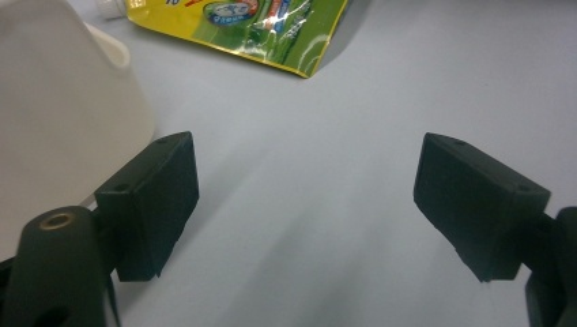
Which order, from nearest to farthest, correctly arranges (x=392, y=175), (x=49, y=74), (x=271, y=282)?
1. (x=49, y=74)
2. (x=271, y=282)
3. (x=392, y=175)

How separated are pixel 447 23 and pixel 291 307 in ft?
0.79

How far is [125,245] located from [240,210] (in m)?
0.07

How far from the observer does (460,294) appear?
0.12 meters

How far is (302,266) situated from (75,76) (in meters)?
0.12

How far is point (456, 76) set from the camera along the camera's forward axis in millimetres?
197

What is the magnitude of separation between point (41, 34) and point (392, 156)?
6.10 inches

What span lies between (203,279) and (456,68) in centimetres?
20.5

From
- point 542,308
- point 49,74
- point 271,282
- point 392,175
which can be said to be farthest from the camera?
point 392,175

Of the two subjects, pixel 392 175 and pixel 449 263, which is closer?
pixel 449 263

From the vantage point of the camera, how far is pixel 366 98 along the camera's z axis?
0.19 m

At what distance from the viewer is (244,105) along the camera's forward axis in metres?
0.19

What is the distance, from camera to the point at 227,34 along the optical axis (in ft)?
0.68

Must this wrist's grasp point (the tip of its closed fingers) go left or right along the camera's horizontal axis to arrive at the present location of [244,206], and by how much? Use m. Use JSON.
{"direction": "left", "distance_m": 0.026}

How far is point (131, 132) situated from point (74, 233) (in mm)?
93

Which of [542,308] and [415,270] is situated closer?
[542,308]

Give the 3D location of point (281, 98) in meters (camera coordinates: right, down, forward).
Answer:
(-0.005, -0.041, 0.189)

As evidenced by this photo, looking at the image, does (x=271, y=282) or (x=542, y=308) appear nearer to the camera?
(x=542, y=308)

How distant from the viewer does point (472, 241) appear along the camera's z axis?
7.9 cm

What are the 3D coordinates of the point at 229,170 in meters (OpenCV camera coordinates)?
(-0.032, 0.004, 0.158)

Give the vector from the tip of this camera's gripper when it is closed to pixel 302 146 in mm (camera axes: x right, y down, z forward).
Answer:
(3, -5, 58)

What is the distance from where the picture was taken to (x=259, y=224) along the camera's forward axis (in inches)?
5.49

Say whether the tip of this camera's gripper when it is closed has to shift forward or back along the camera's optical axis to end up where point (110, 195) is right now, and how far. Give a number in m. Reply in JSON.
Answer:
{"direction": "back", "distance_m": 0.040}

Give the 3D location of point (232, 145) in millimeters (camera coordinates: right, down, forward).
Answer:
(-32, -11, 168)

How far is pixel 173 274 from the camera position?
127mm

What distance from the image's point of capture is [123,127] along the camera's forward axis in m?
0.14

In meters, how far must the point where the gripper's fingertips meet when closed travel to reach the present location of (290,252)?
0.05
